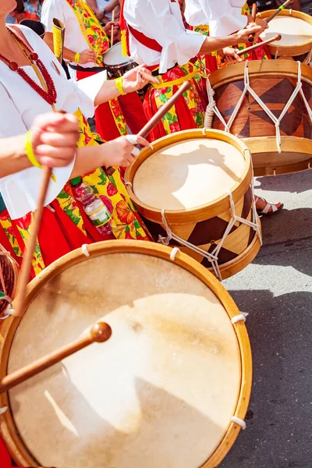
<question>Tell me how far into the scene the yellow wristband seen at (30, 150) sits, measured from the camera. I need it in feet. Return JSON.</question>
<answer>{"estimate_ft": 4.9}</answer>
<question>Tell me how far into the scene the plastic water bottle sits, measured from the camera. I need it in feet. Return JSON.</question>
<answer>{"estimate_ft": 6.7}</answer>
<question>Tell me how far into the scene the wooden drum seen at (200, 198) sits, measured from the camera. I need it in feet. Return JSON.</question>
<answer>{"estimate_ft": 6.5}</answer>
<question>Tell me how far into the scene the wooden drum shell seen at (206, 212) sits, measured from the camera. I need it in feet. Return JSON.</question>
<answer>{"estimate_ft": 6.4}</answer>
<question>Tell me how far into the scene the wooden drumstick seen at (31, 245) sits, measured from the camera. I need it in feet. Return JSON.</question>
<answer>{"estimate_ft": 4.4}</answer>
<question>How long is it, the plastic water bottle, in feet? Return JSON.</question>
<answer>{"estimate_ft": 0.6}</answer>
